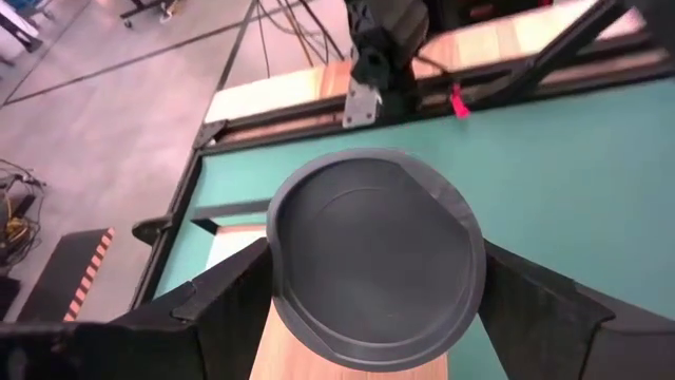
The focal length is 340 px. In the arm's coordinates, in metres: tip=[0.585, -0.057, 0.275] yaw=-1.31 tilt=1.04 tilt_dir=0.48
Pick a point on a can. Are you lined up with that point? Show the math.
Can: at (374, 259)
Going straight down, the gripper lands at: (372, 252)
Offset right in the picture ≈ 0.002 m
Offset up in the picture ≈ -0.005 m
Picture right, in the arm's axes = (cos(yaw), sin(yaw)) = (cos(-1.31), sin(-1.31)) = (0.258, -0.966)
Picture up, in the arm's axes = (-sin(yaw), cos(yaw)) = (0.966, 0.258)
Move = offset right × picture right + offset up × picture up = 0.002 × (0.258, -0.966) + (-0.005) × (0.966, 0.258) = (-0.004, -0.003) m
New position = tip + move = (0.585, -0.057) + (-0.004, -0.003) = (0.581, -0.060) m
Length of the move = √((-0.004)² + (-0.003)²) = 0.005 m
Lined up (within 0.02 m)? 0.005 < 0.02, so yes
